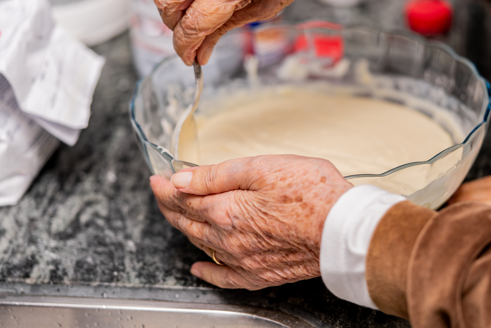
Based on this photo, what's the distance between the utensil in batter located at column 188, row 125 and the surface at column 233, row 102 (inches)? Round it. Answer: Roughly 4 in.
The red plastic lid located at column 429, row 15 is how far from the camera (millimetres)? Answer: Around 651 mm.
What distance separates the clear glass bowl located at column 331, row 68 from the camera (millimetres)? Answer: It's about 587 mm away.
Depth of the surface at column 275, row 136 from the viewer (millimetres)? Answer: It's about 521 mm away.
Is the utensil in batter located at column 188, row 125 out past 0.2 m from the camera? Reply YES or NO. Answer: YES
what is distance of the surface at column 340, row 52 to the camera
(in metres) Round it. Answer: The camera is 0.58 m from the surface at column 340, row 52.
